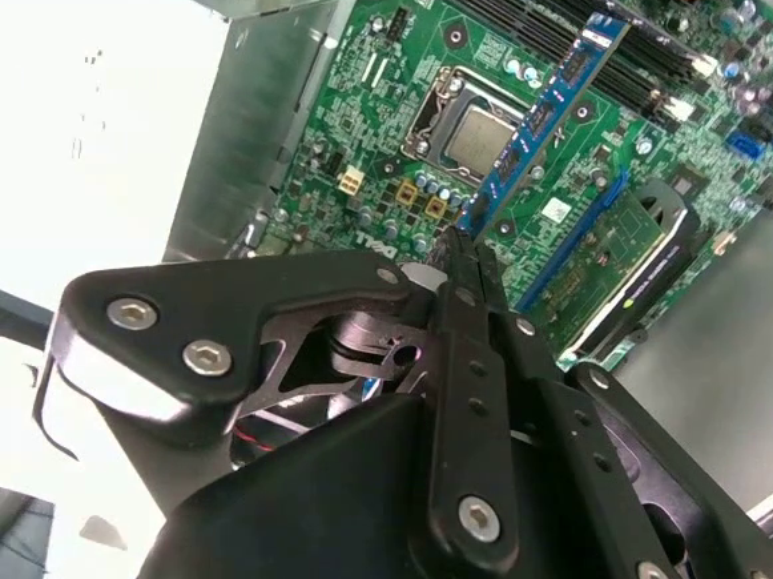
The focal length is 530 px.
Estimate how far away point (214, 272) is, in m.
0.092
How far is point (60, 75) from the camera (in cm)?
13.6
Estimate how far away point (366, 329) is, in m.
0.115
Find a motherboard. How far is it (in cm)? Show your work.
Location: (672, 149)
Edges: (334, 60), (755, 215)
Apparent size = √((755 - 334)² + (215 - 60)²) = 449 px
True size ≈ 24.5 cm
Depth = focal length × true size / apparent size = 530 × 24.5 / 449 = 28.9 cm
